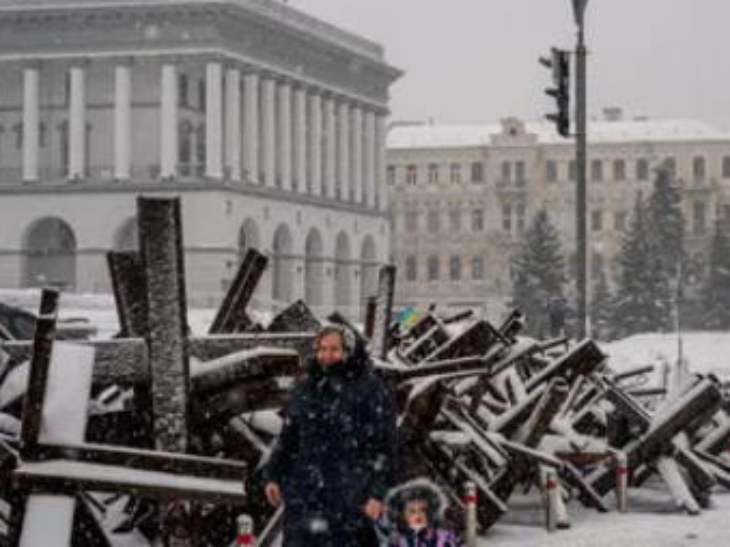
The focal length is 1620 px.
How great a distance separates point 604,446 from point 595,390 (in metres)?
1.38

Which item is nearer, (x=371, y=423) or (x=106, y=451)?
(x=371, y=423)

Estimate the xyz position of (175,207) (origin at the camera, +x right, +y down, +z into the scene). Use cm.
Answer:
(-123, -43, 1073)

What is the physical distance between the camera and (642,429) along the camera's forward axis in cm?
1528

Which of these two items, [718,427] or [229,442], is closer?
[229,442]

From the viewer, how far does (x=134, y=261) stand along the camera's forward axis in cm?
1116

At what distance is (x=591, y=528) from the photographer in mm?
13555

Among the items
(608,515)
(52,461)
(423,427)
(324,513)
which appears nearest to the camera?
(324,513)

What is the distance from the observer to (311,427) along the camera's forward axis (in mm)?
8570

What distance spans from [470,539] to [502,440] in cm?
140

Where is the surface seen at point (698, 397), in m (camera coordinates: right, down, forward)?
(3.15, 1.17, 15.14)

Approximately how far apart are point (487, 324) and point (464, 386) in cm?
66

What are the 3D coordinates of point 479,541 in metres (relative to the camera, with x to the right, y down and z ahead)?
(0.90, 2.12, 12.77)

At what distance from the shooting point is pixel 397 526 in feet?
28.8

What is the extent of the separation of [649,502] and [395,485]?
7308 mm

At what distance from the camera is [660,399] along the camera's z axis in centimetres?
1859

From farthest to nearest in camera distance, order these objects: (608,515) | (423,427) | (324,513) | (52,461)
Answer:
(608,515), (423,427), (52,461), (324,513)

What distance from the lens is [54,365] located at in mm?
10368

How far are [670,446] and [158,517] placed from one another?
5895 mm

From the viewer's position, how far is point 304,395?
28.3ft

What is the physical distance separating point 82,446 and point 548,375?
241 inches

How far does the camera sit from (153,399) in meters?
10.7

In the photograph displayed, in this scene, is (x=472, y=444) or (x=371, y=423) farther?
(x=472, y=444)
